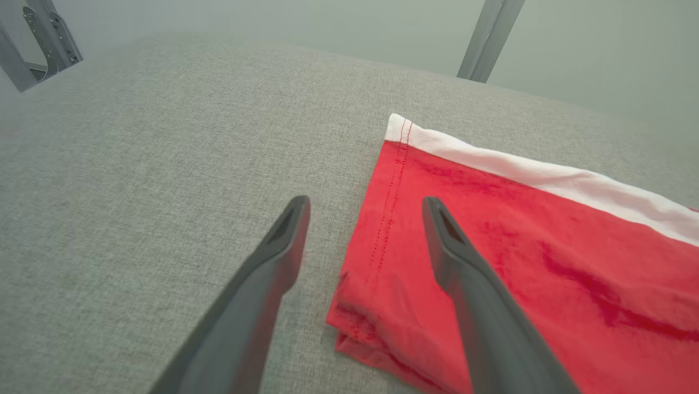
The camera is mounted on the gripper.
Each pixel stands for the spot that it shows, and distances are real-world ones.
Pixel (x=468, y=47) is how far from pixel (x=185, y=263)?
65.0 centimetres

Locate the garment and estimate the distance from the camera (cm).
(x=539, y=264), 16.4 centimetres

